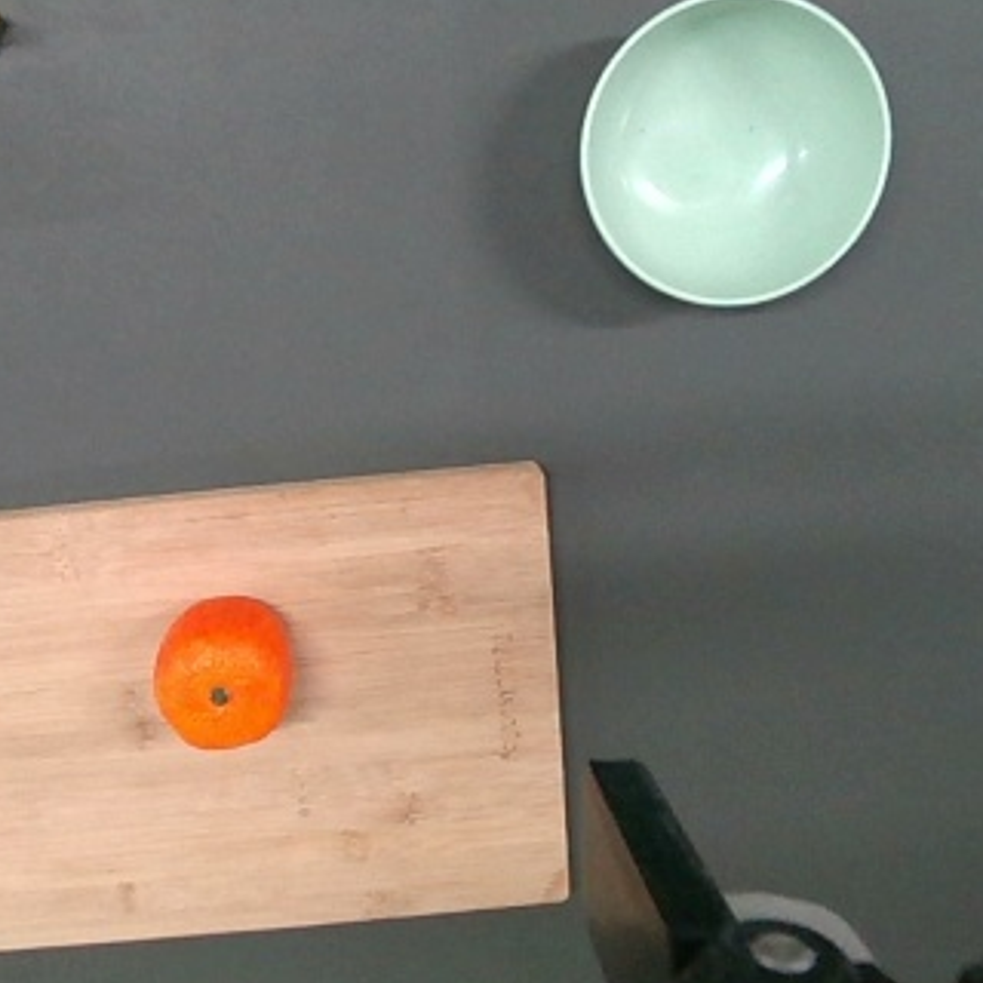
What's the left-right separation from the fingertips to the orange?
A: left 3 cm B: right 3 cm
=> A
Along the approach vector, what's the offset from the TCP to the orange?
A: 24 cm B: 37 cm
=> B
